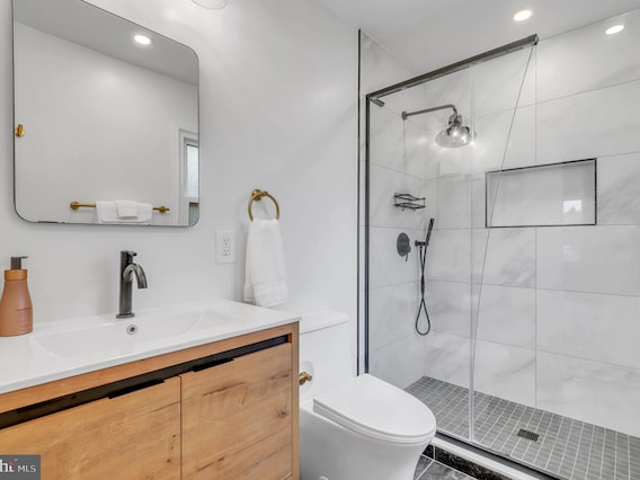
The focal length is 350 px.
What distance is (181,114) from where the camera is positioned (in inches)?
53.7

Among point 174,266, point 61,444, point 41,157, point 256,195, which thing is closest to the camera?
point 61,444

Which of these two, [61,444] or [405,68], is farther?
[405,68]

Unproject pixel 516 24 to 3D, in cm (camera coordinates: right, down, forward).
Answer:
(121, -133, 213)

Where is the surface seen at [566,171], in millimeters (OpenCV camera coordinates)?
(1559, -432, 2198)

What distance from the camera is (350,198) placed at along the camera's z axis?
220cm

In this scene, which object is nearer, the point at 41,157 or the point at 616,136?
the point at 41,157

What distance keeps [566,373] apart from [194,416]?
2292 millimetres

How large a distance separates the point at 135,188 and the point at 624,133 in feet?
8.40

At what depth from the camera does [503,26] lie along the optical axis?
2.16m

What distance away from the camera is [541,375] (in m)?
2.24

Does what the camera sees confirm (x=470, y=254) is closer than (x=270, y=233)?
No

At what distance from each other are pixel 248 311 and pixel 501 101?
1.87m

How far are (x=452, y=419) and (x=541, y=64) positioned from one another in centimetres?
231

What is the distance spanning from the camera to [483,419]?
2.05 m

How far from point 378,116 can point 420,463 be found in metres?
2.06

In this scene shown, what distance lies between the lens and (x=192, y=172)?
1394 mm

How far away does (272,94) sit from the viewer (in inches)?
67.2

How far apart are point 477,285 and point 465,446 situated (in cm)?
91

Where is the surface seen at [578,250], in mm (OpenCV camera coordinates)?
(1589, 65, 2132)

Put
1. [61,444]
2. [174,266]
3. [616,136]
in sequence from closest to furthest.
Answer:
1. [61,444]
2. [174,266]
3. [616,136]

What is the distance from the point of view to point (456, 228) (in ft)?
7.28

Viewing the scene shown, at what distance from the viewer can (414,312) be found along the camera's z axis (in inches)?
98.6
